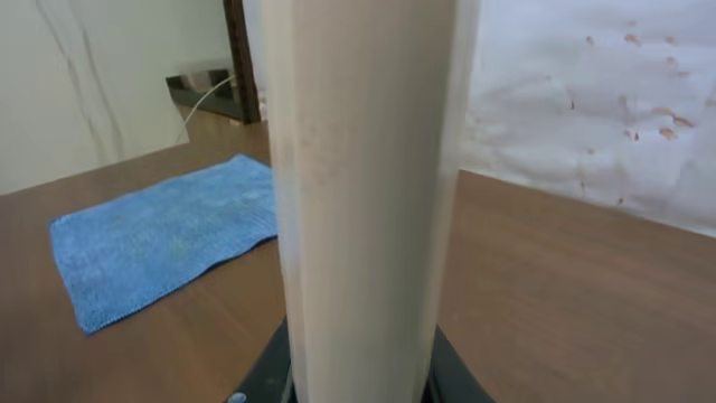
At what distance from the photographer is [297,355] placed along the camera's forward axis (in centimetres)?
7.0

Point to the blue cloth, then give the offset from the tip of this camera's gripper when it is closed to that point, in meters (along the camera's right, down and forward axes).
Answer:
(169, 240), offset (-0.230, 0.010, 0.352)

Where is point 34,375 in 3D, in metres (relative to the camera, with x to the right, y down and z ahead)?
(-0.257, 0.137, 0.291)

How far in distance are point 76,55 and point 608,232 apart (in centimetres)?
163.3

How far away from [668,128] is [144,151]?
5.534 feet

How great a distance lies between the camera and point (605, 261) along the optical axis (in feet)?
1.14

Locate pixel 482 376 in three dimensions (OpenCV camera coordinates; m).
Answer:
(0.089, 0.121, 0.255)

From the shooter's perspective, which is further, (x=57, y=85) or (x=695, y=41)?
(x=57, y=85)

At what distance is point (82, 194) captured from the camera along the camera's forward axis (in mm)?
612

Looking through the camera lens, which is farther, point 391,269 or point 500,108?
point 500,108

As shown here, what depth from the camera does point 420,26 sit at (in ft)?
0.16

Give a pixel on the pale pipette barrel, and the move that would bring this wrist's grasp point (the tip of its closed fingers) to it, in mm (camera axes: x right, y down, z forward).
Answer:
(369, 190), offset (2, -37, -42)

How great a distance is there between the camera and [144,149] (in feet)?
5.04

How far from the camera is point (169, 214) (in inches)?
20.12

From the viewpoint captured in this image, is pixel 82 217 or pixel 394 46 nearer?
pixel 394 46

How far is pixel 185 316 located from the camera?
33.5 centimetres

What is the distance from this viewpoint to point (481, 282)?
1.107 feet

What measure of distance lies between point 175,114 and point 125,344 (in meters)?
1.49

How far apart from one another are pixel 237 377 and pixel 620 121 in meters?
0.45
